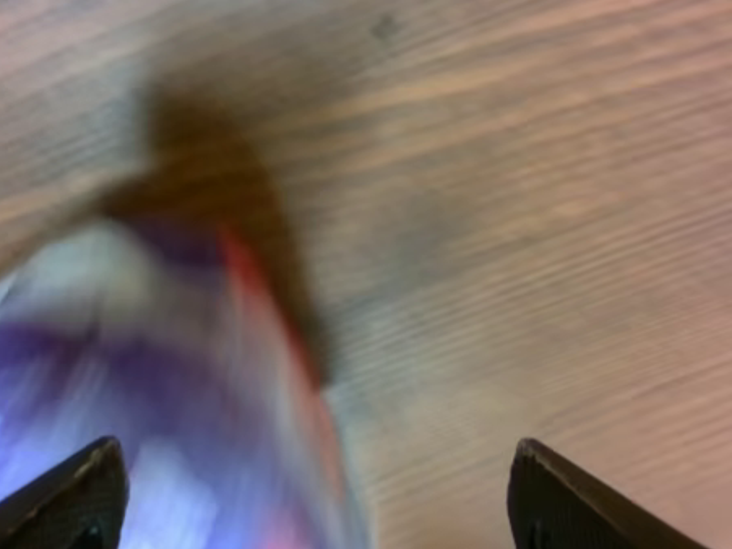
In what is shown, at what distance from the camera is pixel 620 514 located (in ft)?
0.225

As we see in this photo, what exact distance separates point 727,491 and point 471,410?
0.529ft

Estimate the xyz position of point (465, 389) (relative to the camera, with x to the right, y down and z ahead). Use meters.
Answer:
(0.040, 0.047, 0.222)

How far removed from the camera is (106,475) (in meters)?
0.083

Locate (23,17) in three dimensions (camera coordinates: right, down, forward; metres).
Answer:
(-0.093, -0.070, 0.134)

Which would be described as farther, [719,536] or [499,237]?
[719,536]

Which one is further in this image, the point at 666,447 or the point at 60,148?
the point at 666,447

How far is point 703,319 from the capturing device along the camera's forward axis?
232 mm

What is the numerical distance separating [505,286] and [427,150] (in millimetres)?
63

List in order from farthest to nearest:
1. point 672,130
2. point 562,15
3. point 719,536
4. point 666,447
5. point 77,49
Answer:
point 719,536 > point 666,447 > point 672,130 > point 562,15 > point 77,49

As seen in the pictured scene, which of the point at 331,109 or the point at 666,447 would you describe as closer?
the point at 331,109

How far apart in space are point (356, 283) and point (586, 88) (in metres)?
0.100

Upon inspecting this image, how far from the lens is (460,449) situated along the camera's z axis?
236 millimetres

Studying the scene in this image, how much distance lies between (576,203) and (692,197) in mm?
46

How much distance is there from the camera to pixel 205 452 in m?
0.133

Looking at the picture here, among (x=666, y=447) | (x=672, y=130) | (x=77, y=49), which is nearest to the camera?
(x=77, y=49)

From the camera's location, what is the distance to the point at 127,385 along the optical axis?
0.127 meters

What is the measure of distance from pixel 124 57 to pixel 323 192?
0.072 m

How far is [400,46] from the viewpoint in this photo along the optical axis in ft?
0.525

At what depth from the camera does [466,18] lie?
0.161 meters

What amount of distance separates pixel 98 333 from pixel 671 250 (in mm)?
205

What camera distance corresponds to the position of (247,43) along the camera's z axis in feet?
0.492

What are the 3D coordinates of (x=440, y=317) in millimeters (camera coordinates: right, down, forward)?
(28, 16, 205)
